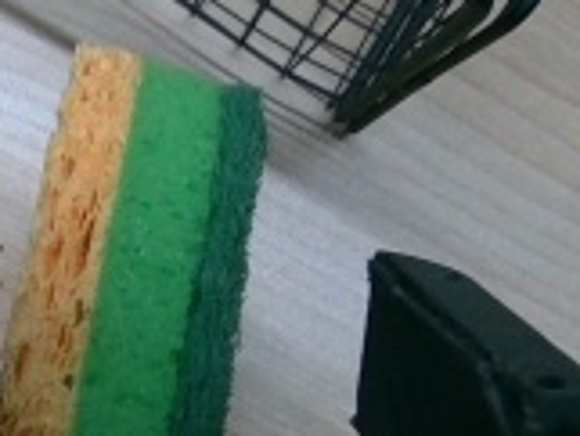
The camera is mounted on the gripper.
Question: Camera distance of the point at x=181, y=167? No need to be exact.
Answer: 9 cm

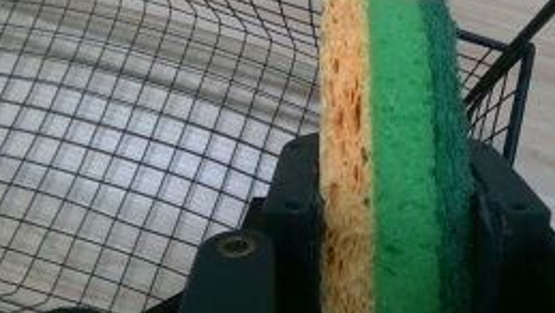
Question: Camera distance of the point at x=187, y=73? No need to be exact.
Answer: 24 cm

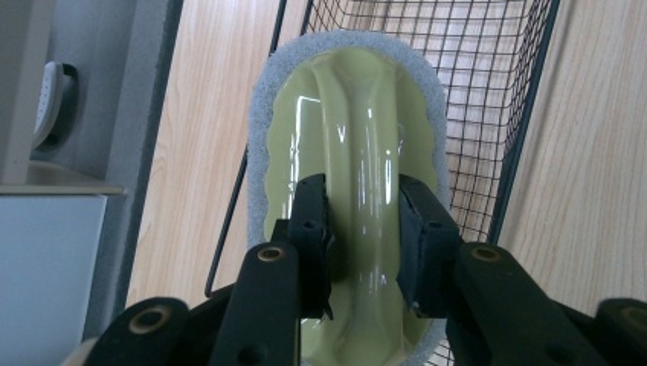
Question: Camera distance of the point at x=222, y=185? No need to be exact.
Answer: 35 cm

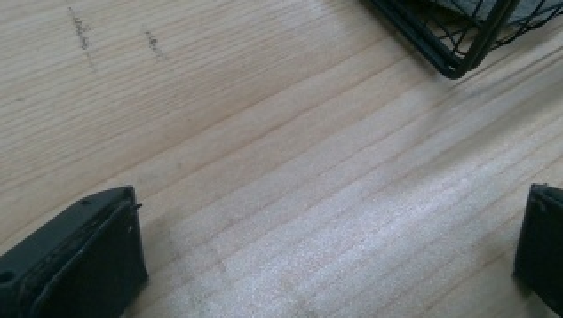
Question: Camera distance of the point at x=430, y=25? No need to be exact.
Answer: 14 cm

